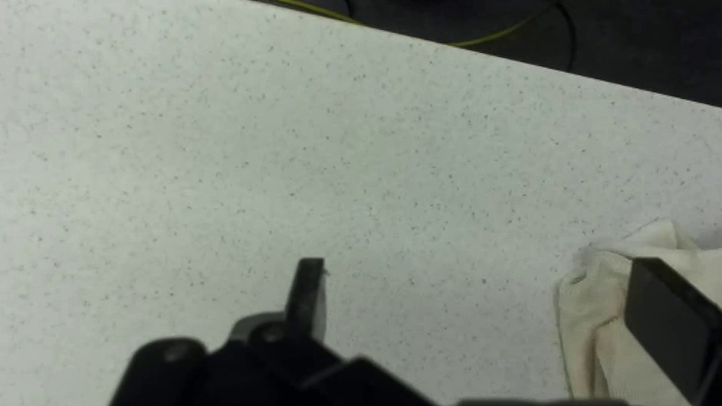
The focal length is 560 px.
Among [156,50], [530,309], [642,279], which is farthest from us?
[530,309]

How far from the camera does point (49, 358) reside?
0.377 m

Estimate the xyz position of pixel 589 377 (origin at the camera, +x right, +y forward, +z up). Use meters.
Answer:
(0.166, 0.406, -0.126)

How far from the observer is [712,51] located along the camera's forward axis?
122.7 cm

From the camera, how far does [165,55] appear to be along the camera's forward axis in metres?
0.348

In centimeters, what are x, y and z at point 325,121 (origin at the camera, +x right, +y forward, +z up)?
(-2.3, 36.1, 5.3)

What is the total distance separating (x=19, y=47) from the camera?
0.341 m

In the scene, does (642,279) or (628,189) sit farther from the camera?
(628,189)

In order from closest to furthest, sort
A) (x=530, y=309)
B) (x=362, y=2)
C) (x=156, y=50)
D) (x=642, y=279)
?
(x=642, y=279), (x=156, y=50), (x=530, y=309), (x=362, y=2)

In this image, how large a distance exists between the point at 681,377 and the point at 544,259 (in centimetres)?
25.9

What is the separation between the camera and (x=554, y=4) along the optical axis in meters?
1.194

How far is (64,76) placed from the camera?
34.6 centimetres

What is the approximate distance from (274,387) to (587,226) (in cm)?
32.5

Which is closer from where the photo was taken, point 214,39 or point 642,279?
point 642,279

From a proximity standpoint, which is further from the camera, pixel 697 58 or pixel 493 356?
pixel 697 58

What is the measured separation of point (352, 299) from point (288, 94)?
14.4cm

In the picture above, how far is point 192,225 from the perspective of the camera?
369 mm

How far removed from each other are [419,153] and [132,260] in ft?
0.659

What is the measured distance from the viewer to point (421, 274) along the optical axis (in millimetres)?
384

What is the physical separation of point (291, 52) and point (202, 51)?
55 mm

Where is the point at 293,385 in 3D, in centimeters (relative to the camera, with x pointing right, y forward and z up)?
(-1.2, 9.9, -3.2)

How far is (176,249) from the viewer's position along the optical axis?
1.217 feet

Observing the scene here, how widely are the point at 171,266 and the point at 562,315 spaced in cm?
26.9
